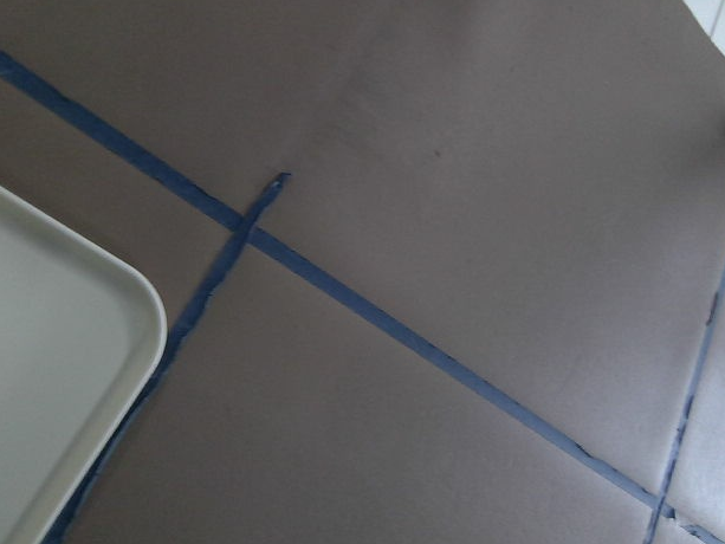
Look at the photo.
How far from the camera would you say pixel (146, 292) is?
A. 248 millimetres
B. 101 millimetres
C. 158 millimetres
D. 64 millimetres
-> A. 248 millimetres
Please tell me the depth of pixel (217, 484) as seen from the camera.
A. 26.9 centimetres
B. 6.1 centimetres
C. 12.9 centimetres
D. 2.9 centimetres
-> A. 26.9 centimetres
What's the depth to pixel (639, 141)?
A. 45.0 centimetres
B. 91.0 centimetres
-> A. 45.0 centimetres
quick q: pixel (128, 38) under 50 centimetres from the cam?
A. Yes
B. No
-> A. Yes
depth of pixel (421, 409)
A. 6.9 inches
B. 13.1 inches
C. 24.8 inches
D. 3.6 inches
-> B. 13.1 inches
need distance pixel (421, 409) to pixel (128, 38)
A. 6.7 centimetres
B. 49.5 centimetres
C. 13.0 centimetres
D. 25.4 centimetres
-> D. 25.4 centimetres
